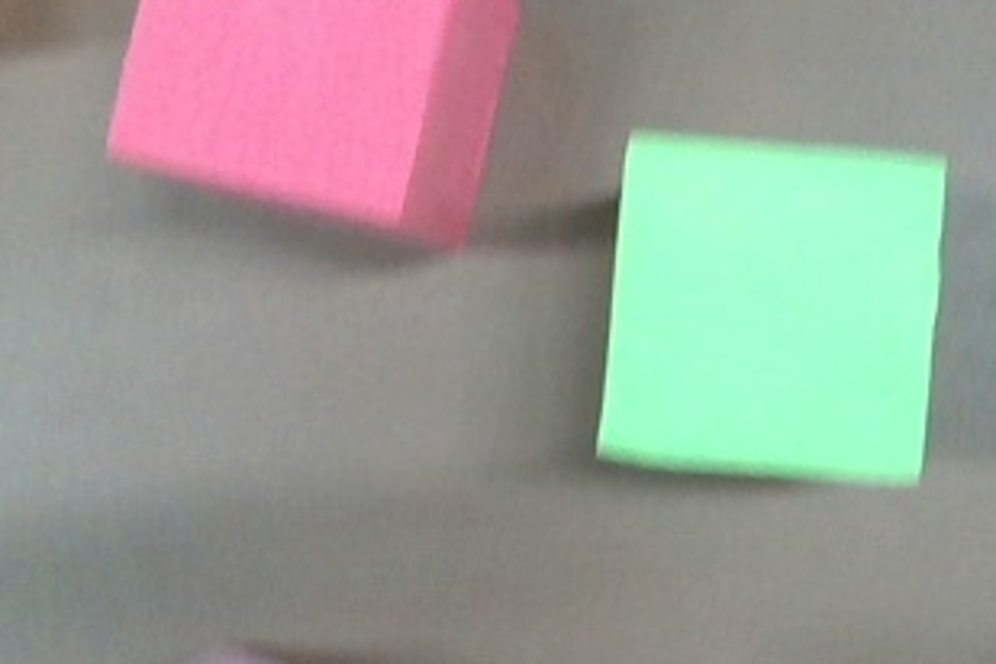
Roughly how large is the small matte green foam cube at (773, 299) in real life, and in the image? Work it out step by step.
Physical size ≈ 6.2 cm
Endpoints: (759, 476), (787, 145)
Apparent size = √((787 - 759)² + (476 - 145)²) = 332 px
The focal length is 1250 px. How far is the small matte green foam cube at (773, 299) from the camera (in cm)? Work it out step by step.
Distance = focal length × physical size / apparent size = 1250 × 6.2 / 332 = 23.3 cm
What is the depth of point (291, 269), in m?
0.296
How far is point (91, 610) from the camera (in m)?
0.296
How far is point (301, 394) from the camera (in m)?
0.296
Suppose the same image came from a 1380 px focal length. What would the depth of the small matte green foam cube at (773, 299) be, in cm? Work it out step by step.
Distance = focal length × physical size / apparent size = 1380 × 6.2 / 332 = 25.8 cm
